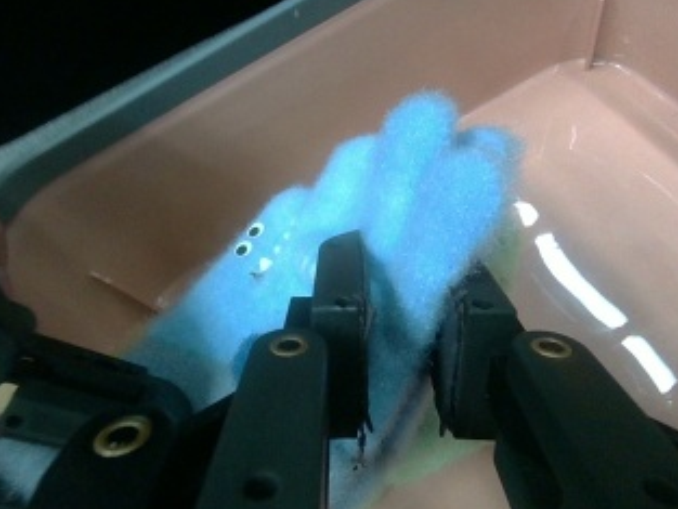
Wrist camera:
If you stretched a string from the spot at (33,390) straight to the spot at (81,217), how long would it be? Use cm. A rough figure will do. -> 10 cm
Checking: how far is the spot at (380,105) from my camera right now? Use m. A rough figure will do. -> 0.19 m
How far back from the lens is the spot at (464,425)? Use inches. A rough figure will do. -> 3 in
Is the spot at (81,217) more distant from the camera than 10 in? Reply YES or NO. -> NO
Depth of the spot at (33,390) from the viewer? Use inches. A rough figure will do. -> 4 in
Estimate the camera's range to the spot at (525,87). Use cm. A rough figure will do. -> 22 cm
